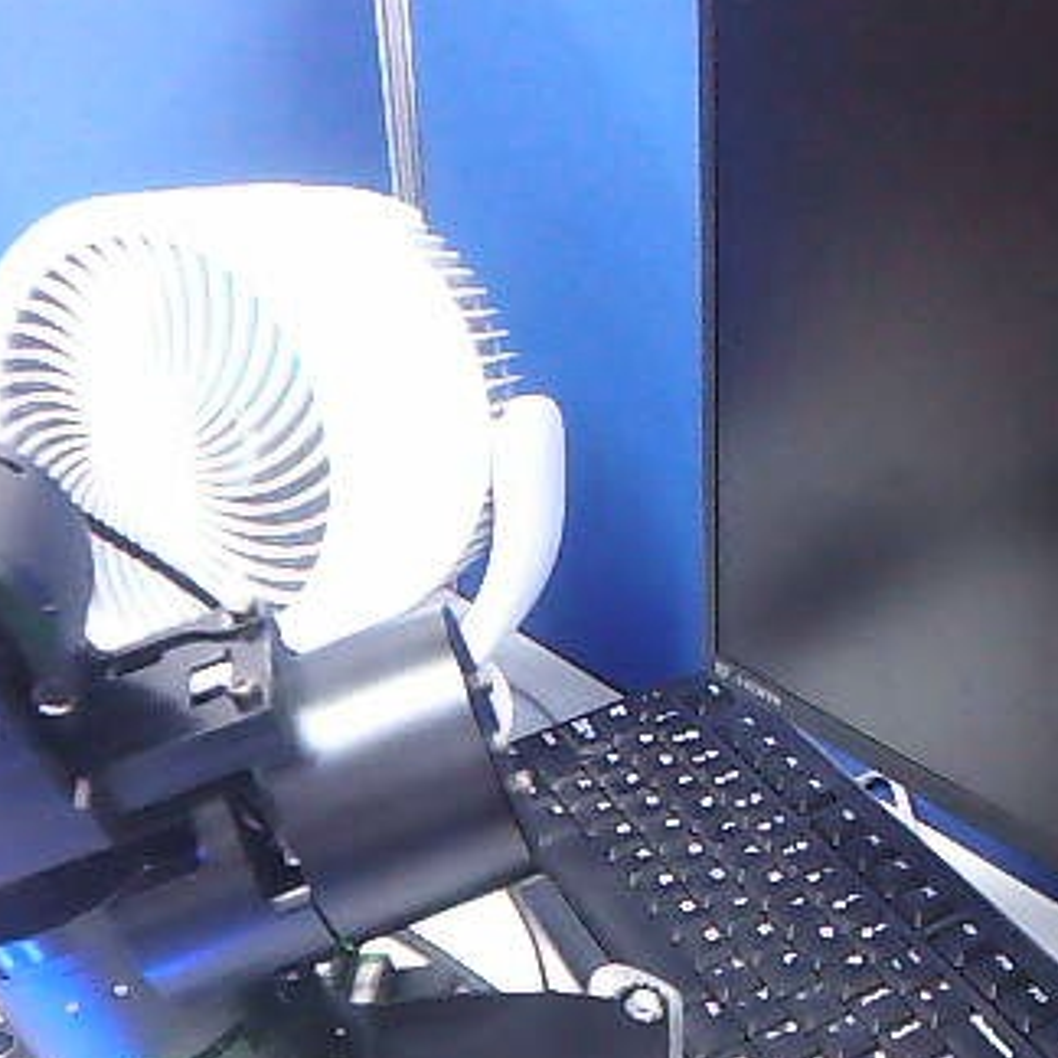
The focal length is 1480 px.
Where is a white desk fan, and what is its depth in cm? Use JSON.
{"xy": [256, 370], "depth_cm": 57.7}
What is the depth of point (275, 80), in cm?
73.0
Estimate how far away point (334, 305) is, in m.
0.57
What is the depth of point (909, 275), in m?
0.41
